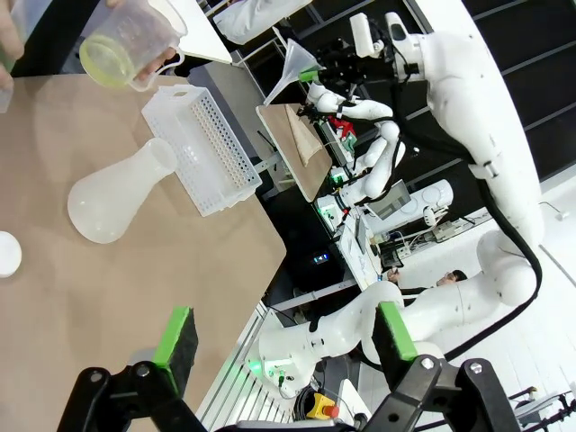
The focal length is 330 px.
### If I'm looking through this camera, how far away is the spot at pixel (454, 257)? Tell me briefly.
Estimated at 159.6 in.

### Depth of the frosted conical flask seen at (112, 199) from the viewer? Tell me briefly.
Roughly 14.3 in.

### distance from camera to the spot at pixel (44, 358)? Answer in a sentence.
It's roughly 10.6 in from the lens.

